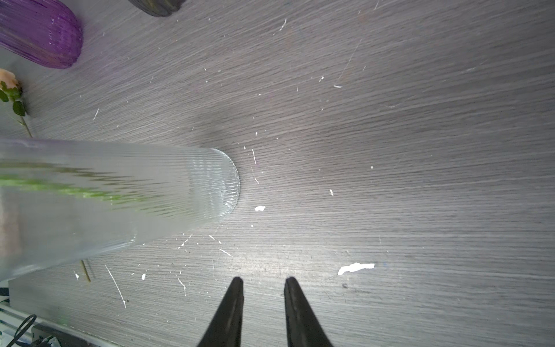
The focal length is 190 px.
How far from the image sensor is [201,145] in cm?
26.0

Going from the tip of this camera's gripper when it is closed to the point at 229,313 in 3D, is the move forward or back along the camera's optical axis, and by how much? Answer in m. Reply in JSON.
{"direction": "back", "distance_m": 0.029}

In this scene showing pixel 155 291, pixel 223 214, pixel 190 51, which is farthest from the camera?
pixel 155 291

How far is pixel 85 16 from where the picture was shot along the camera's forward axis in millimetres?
348

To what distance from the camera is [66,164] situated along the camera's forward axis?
0.11 m

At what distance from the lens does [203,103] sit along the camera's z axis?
25.6cm

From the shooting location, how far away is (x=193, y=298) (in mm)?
272

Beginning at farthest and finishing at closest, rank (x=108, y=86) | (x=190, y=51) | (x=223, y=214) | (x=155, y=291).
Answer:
(x=108, y=86) > (x=155, y=291) > (x=190, y=51) > (x=223, y=214)

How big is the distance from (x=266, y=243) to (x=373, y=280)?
0.11 m

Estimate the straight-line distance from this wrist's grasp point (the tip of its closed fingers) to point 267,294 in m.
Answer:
0.16

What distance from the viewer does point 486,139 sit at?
0.496 ft

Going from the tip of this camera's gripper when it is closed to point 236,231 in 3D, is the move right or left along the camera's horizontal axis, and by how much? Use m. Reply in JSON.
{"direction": "left", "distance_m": 0.043}

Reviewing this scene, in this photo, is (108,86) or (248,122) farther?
(108,86)

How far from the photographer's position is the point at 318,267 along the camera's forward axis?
205 millimetres

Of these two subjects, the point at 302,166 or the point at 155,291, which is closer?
the point at 302,166

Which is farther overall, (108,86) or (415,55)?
(108,86)

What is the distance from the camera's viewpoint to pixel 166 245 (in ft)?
0.95

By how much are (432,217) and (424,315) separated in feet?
0.27

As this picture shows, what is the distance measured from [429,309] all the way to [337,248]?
3.36 inches

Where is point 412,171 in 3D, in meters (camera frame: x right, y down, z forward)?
(0.125, -0.003, 0.170)

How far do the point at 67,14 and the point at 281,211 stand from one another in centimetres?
46.8

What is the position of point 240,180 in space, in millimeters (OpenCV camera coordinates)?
(-37, 7, 239)

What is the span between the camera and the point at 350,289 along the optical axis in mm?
193

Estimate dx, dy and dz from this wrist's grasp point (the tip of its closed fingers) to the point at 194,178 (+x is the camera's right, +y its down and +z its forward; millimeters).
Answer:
(-71, -47, 85)

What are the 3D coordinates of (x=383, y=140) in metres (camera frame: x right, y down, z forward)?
(0.103, -0.029, 0.178)

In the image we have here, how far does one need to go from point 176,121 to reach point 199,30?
0.377 ft

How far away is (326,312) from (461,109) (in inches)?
8.29
